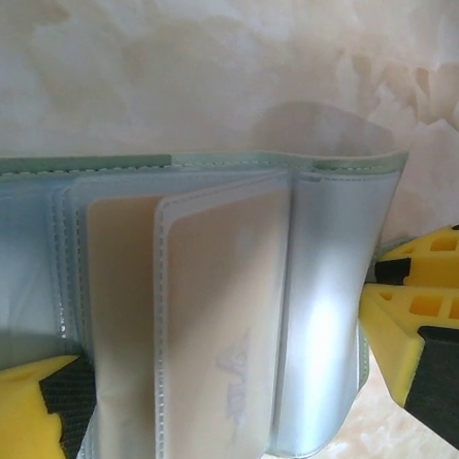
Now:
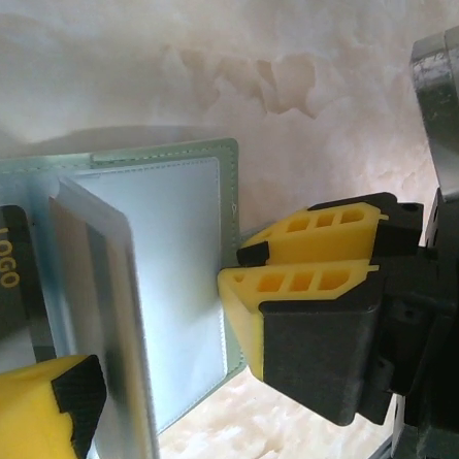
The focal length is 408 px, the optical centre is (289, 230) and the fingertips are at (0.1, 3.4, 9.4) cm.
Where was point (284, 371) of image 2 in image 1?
[432, 402]
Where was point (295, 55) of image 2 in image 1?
[451, 63]
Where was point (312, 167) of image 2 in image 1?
[449, 182]
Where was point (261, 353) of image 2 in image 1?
[410, 379]
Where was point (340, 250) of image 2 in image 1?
out of view
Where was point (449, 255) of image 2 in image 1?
out of view
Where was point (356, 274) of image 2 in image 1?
out of view
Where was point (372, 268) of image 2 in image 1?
out of view
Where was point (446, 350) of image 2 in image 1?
out of view
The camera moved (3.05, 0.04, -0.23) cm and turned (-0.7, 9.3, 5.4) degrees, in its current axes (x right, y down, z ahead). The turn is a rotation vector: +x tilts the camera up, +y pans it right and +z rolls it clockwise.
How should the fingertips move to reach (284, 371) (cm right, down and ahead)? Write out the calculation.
In image 1: (432, 402)
Lens distortion: small
Corrected for the turn = (432, 402) rotated by (0.7, -9.3, -5.4) degrees = (375, 378)
Parallax in x = 375 - 284 = 91 px
Pixels from centre = 375 - 289 = 86 px
Depth = (focal length * move right - pixels from centre * move ahead) / parallax = (408 * 3.05 - 86 * (-0.23)) / 91 = (1244.4 - (-19.78)) / 91 = 1264.18 / 91 = 13.9 cm
Right of the camera = (x - centre x) * depth / focal length = (284 - 289) * 13.9 / 408 = -0.2 cm
Down from the camera = (y - centre y) * depth / focal length = (371 - 230) * 13.9 / 408 = 4.8 cm
Offset = (right, down, depth) - fingertips = (-0.2, 4.8, 13.9) - (0.1, 3.4, 9.4) = (-0.3, 1.4, 4.5) cm
Between the fingers? no
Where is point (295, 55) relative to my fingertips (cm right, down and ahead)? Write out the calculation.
In image 1: (451, 63)
Lens distortion: small
Corrected for the turn = (451, 63) rotated by (0.7, -9.3, -5.4) degrees = (363, 54)
Parallax in x = 363 - 295 = 68 px
Pixels from centre = 363 - 289 = 74 px
Depth = (focal length * move right - pixels from centre * move ahead) / parallax = (408 * 3.05 - 74 * (-0.23)) / 68 = (1244.4 - (-17.02)) / 68 = 1261.42 / 68 = 18.6 cm
Right of the camera = (x - centre x) * depth / focal length = (295 - 289) * 18.6 / 408 = 0.3 cm
Down from the camera = (y - centre y) * depth / focal length = (55 - 230) * 18.6 / 408 = -8.0 cm
Offset = (right, down, depth) - fingertips = (0.3, -8.0, 18.6) - (0.1, 3.4, 9.4) = (0.2, -11.4, 9.2) cm
Between the fingers? no
